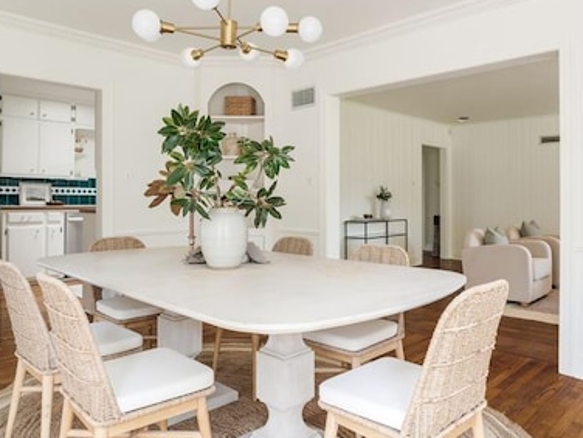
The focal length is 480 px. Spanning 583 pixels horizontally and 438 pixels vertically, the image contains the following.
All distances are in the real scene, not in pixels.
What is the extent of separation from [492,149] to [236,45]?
22.9 ft

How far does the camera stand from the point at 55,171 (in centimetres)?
670

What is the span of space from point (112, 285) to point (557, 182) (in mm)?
7470

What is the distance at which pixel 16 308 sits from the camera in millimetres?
1957

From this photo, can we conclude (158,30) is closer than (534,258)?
Yes

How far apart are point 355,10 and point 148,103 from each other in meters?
2.15

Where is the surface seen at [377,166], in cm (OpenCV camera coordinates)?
(135, -81, 727)

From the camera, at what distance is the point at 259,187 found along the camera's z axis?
2.50 m

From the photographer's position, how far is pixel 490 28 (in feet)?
10.2

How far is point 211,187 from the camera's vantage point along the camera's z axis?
85.8 inches

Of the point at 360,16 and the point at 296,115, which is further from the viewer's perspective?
the point at 296,115

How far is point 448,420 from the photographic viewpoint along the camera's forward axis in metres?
1.40

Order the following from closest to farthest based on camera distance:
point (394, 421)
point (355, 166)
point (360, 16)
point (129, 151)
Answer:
point (394, 421) < point (360, 16) < point (129, 151) < point (355, 166)

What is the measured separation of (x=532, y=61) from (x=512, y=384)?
2.10 meters

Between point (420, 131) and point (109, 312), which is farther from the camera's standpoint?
point (420, 131)

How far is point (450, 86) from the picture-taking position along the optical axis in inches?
222

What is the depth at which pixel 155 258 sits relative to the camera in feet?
8.57

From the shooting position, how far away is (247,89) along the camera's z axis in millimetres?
4811

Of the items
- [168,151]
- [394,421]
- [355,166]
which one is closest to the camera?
[394,421]

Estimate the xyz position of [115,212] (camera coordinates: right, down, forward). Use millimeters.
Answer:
(-1541, -70, 4338)

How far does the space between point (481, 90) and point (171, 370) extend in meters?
5.52

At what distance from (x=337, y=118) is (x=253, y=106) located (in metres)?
0.87

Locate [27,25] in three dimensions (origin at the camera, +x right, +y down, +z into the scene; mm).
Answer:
(-2011, -1484, 3740)
